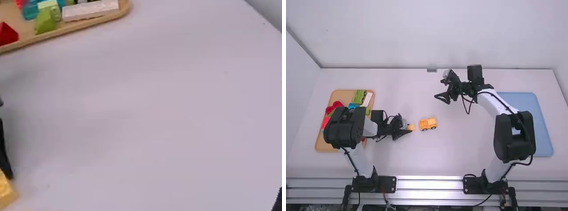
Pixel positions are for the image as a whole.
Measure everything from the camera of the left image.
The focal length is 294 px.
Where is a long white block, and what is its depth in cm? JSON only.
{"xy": [90, 9], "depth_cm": 49.1}
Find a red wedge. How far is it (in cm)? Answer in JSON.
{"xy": [3, 35], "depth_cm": 45.3}
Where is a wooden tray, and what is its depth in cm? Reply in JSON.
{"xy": [124, 4], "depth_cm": 50.8}
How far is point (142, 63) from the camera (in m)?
0.418
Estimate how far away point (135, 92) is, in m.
0.385
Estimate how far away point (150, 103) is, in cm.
37.1
